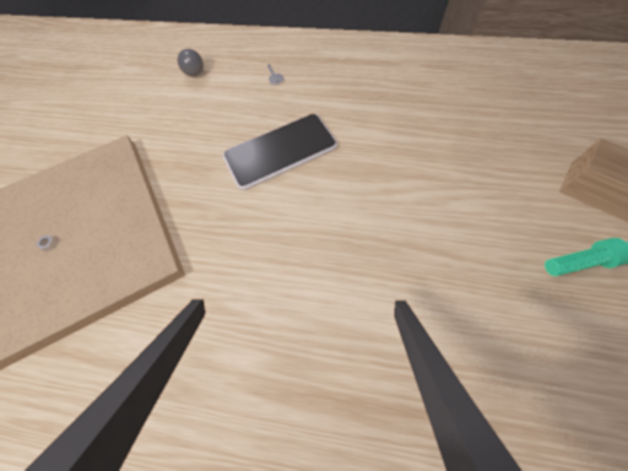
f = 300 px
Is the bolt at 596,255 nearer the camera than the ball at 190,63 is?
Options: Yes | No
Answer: Yes
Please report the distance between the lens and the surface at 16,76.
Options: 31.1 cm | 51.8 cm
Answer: 51.8 cm
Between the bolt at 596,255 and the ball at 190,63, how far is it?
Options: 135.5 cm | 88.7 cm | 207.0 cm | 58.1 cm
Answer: 58.1 cm
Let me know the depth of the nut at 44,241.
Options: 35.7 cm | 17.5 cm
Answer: 35.7 cm
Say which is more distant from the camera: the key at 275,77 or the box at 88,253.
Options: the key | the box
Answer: the key
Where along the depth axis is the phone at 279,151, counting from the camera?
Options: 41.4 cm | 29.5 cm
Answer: 41.4 cm
